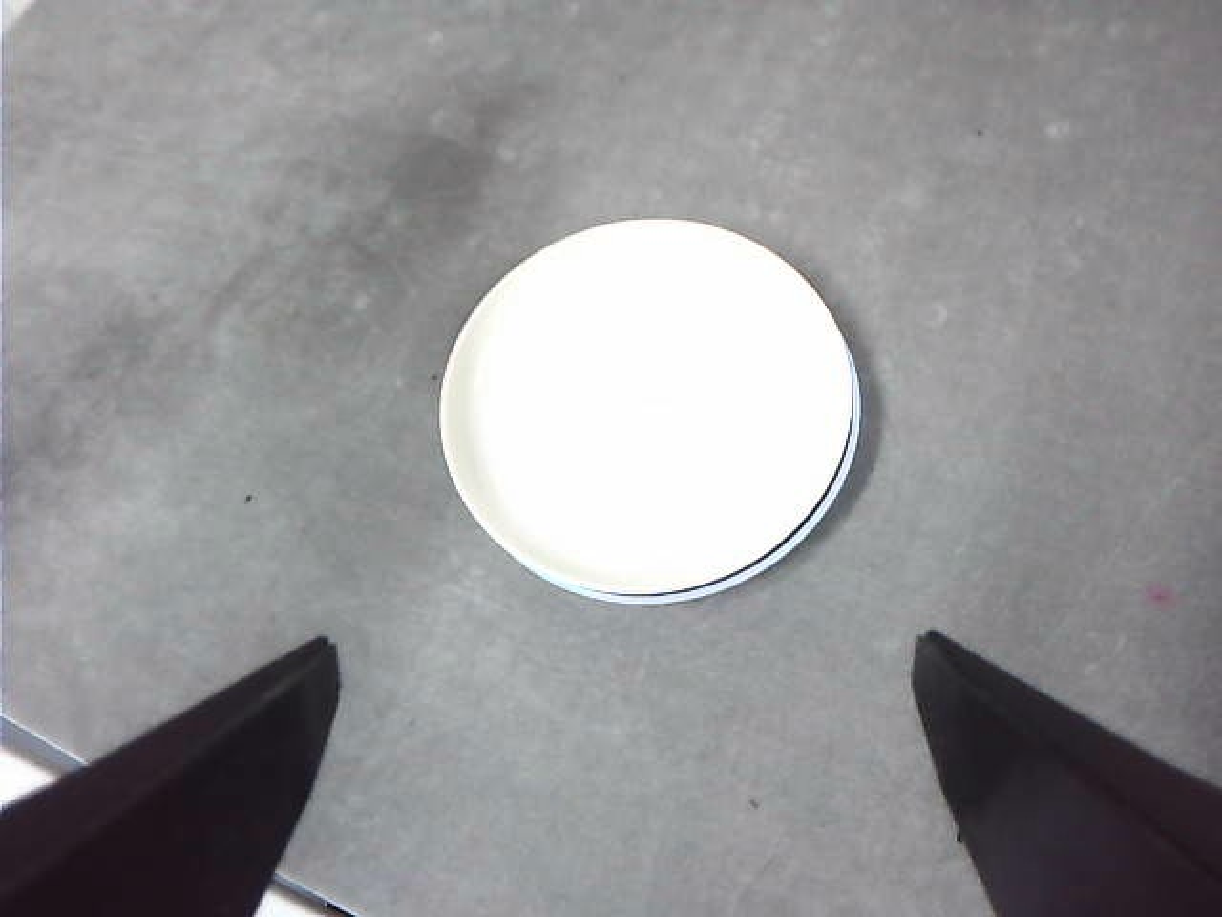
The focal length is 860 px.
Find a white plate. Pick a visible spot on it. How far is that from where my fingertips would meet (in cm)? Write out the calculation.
Where the fingertips would meet: pixel (633, 662), depth ≈ 12.3 cm
White plate: pixel (652, 383), depth ≈ 45.8 cm
Ahead = object depth − fingertip depth = 45.8 − 12.3 = 33.5 cm
Right of the fingertips ≈ 1.3 cm
Down from the fingertips ≈ -6.9 cm
Distance = √(ahead² + right² + down²) = √(33.5² + 1.3² + (-6.9)²) = 34.2 cm
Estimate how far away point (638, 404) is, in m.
0.454
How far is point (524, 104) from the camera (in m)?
0.575
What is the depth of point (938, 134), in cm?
49.8
